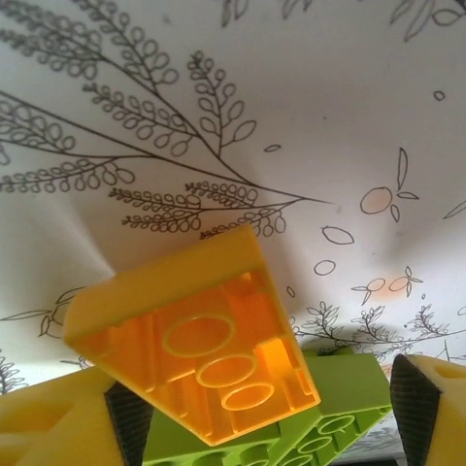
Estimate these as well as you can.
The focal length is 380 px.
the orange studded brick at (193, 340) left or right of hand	left
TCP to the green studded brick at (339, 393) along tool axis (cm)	1.5
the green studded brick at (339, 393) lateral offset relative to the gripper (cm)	2.1 right
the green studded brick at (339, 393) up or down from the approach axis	down
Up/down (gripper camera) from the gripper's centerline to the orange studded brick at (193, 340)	up
